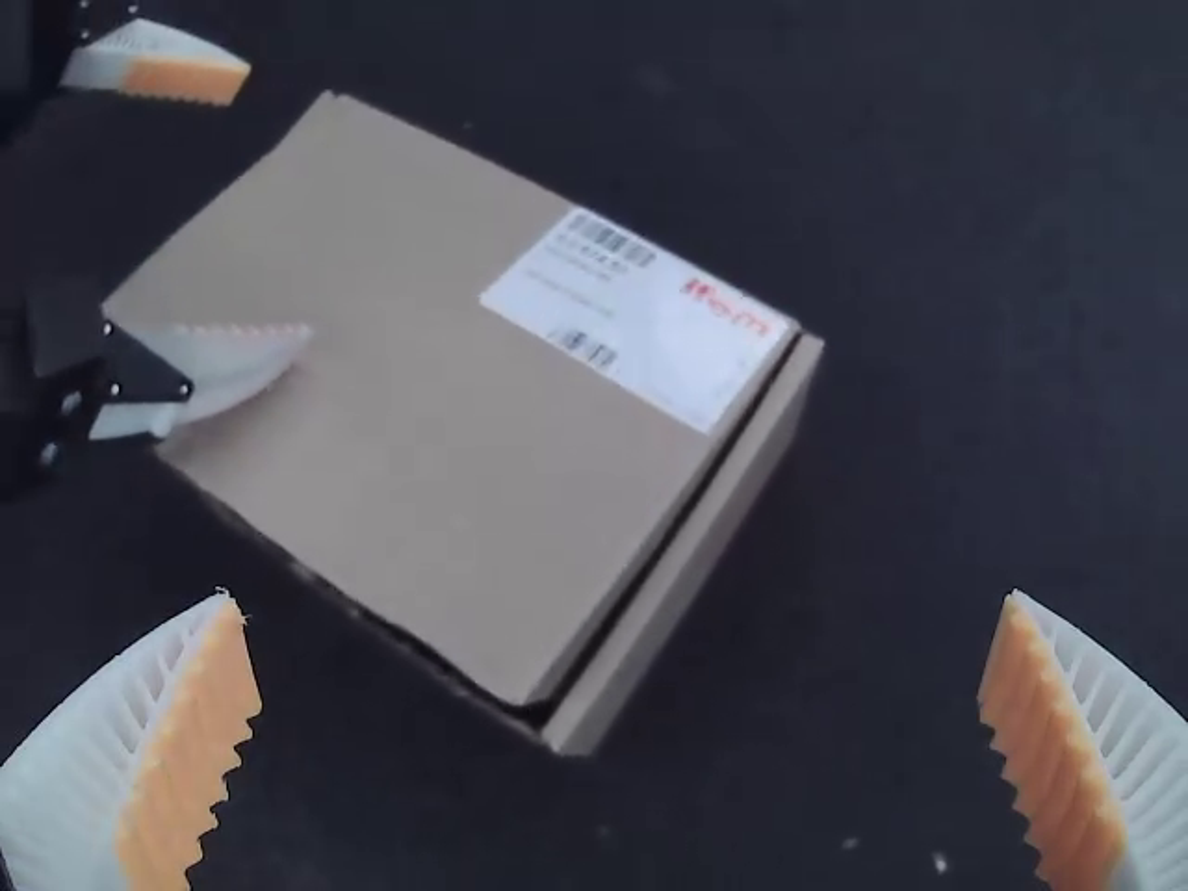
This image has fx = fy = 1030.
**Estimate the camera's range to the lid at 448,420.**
The lid at 448,420 sits 26.0 cm from the camera.

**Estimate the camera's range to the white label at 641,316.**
The white label at 641,316 sits 26.6 cm from the camera.

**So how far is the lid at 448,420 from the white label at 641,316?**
From the lid at 448,420 to the white label at 641,316 it is 5.7 cm.

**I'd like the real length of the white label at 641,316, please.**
A ruler laid along the white label at 641,316 would read about 7.0 cm.

